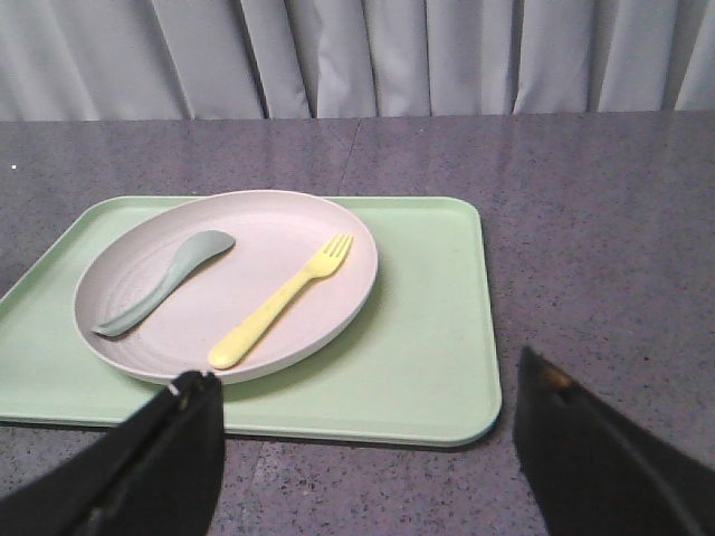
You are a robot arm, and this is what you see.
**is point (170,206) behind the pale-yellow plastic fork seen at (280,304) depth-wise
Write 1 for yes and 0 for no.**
1

